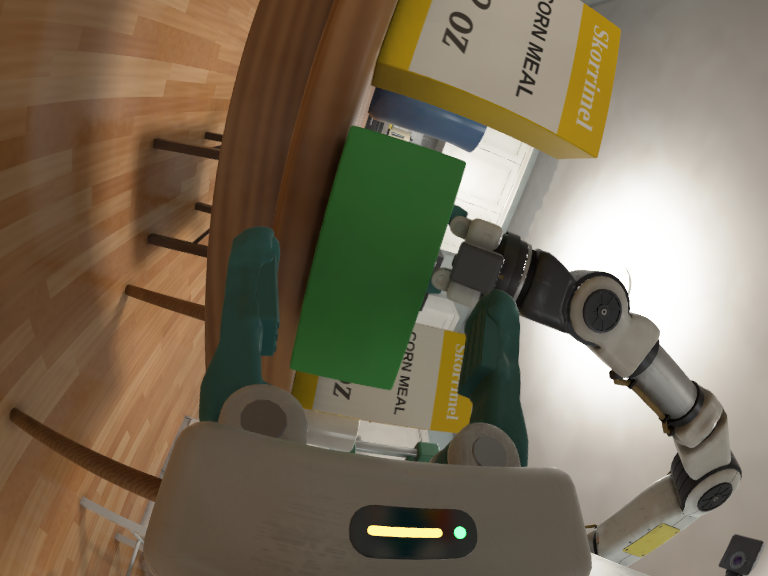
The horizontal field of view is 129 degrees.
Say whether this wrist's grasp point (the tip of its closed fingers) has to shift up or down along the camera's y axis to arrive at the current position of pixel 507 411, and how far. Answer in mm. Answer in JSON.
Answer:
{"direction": "down", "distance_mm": 35}

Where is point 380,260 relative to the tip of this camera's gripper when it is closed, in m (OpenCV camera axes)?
(0.000, -0.009, 0.016)

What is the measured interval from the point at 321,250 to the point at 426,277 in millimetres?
45

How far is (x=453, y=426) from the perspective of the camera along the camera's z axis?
0.334 metres

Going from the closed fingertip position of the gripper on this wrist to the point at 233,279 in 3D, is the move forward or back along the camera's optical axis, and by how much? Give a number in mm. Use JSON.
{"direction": "back", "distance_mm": 33}

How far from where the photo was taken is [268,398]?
6.4 cm

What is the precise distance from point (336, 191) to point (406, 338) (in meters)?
0.070

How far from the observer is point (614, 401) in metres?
1.555

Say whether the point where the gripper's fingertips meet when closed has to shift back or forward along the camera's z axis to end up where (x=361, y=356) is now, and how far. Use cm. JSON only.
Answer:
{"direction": "forward", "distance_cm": 2.8}

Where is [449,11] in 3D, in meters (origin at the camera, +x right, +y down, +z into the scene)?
(0.037, -0.156, 0.145)

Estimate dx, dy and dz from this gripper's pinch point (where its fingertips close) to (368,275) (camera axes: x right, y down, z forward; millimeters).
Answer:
(-5, -3, 18)

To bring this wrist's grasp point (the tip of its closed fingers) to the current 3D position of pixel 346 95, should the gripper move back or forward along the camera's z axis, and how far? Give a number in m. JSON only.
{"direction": "forward", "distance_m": 0.022}

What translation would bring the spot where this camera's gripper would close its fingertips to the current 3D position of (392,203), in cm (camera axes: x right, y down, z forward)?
(0.5, -3.2, 1.0)

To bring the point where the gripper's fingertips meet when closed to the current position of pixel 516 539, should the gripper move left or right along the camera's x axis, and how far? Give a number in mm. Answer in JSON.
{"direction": "right", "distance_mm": 22}

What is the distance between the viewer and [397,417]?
0.323 meters

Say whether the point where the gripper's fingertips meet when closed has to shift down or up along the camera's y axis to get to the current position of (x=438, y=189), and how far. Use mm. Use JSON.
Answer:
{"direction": "up", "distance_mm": 38}

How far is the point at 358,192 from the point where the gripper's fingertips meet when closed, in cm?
3.7

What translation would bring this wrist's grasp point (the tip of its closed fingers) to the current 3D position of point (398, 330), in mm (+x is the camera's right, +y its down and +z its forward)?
(8, 21, 26)

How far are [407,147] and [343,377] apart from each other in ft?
0.343

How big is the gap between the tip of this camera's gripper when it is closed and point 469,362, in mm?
43
